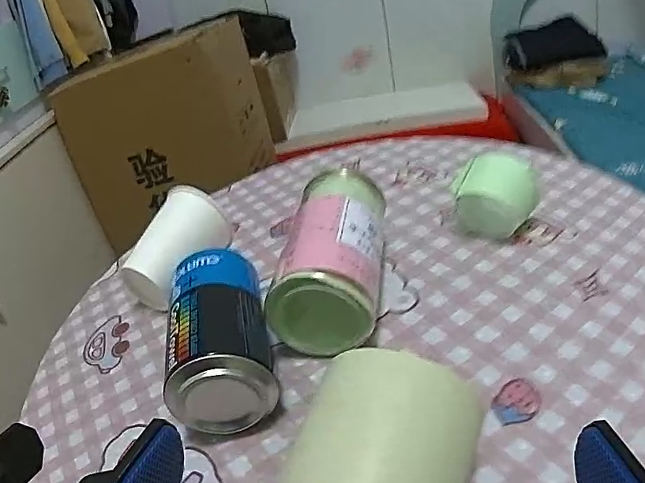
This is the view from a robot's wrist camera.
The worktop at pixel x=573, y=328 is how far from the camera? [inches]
I'd say 11.5 inches.
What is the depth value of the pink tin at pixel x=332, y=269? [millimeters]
Around 280 millimeters.
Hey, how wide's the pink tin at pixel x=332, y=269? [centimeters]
Maybe 6.6 centimeters.
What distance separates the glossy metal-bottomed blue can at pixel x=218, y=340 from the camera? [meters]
Maybe 0.249 meters.
